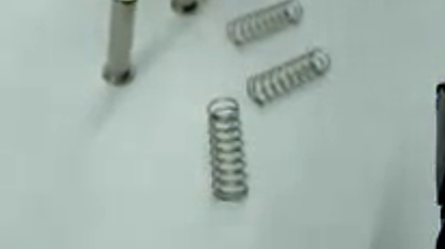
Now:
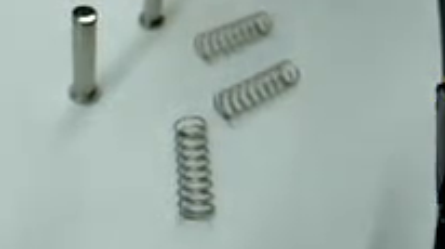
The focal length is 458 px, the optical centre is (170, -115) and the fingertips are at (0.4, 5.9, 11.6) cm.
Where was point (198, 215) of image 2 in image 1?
[232, 195]
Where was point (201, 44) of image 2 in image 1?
[234, 30]
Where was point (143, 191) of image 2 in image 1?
[176, 173]
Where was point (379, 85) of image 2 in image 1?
[407, 75]
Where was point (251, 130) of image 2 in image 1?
[283, 115]
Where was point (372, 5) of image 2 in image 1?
out of view
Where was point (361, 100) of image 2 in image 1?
[389, 89]
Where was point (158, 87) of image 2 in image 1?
[191, 70]
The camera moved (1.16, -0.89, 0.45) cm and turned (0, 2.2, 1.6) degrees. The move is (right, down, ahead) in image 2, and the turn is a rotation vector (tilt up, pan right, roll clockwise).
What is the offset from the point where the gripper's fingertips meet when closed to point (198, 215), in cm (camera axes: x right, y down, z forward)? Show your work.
Match in image 1: (232, 195)
Lens distortion: too large to triangulate
Estimated depth ≈ 16.4 cm
Right of the camera ≈ 1.2 cm
Down from the camera ≈ 14.5 cm
Offset = (right, down, depth) - fingertips = (1.2, 14.5, 16.4) - (0.4, 5.9, 11.6) = (0.8, 8.6, 4.8) cm
If I closed now, would that point be between the fingertips? no
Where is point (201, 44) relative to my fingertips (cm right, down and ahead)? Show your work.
Match in image 1: (234, 30)
Lens distortion: small
Corrected for the turn = (234, 30) rotated by (0, -2.2, -1.6) degrees = (220, 28)
Parallax in x = 220 - 201 = 19 px
Pixels from centre = 220 - 170 = 50 px
Depth = (focal length · move right - pixels from centre · move ahead) / parallax = (458 · 1.16 - 50 · 0.45) / 19 = (531.28 - 22.5) / 19 = 508.78 / 19 = 26.8 cm
Right of the camera ≈ 1.9 cm
Down from the camera ≈ 9.6 cm
Offset = (right, down, depth) - fingertips = (1.9, 9.6, 26.8) - (0.4, 5.9, 11.6) = (1.5, 3.7, 15.2) cm
If I closed now, would that point be between the fingertips? no
